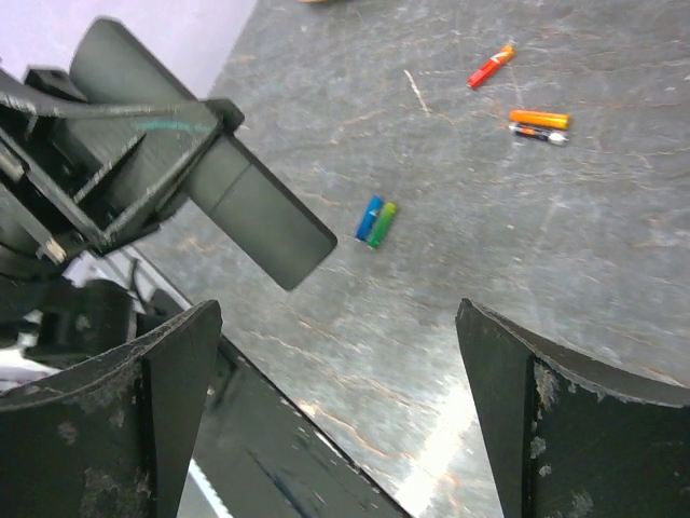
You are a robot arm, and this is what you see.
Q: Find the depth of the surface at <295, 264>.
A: Maybe 20.4 centimetres.
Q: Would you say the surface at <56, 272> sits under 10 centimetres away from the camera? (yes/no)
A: No
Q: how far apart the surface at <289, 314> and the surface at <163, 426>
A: They're about 31.3 centimetres apart.
